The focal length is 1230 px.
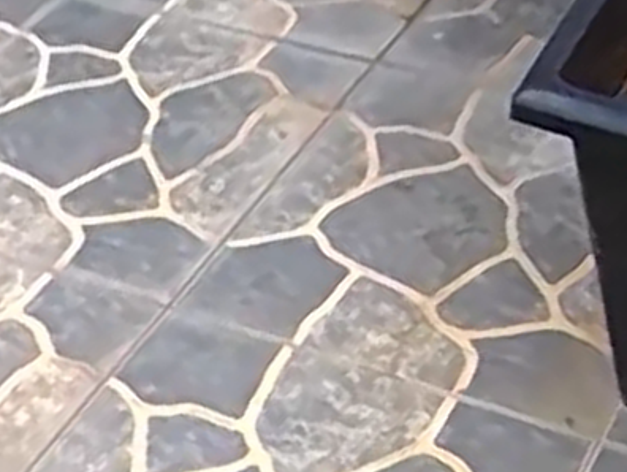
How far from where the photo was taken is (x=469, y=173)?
46.35 inches

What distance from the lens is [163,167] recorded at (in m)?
1.248

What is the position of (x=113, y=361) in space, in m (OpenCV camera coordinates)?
(-0.167, 0.107, 1.059)

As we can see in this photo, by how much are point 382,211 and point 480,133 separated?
0.504ft

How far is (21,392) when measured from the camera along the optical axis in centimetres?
104.5

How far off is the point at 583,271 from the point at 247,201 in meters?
0.339

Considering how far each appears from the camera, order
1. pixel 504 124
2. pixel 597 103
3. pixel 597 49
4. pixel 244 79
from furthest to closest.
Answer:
pixel 244 79
pixel 504 124
pixel 597 49
pixel 597 103

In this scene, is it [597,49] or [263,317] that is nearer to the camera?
[597,49]

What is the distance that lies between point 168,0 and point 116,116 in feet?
0.667

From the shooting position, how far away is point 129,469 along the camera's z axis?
972 mm

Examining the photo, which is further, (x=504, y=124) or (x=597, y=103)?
(x=504, y=124)

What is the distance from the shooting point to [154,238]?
1.159m

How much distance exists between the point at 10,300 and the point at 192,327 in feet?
0.570

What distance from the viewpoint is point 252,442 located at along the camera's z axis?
0.974 meters

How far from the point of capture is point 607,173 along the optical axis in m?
0.751

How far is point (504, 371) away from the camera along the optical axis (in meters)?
0.994

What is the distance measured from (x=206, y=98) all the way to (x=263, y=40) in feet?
0.320

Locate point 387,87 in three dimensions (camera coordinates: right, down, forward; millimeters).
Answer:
(77, -152, 1293)

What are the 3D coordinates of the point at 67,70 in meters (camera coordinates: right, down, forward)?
(-0.261, -0.175, 1.403)

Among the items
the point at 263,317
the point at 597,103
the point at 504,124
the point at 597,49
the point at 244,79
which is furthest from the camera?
the point at 244,79

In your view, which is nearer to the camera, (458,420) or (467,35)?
(458,420)

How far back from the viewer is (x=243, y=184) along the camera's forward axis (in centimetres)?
122.3

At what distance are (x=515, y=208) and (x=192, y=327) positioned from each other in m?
0.316
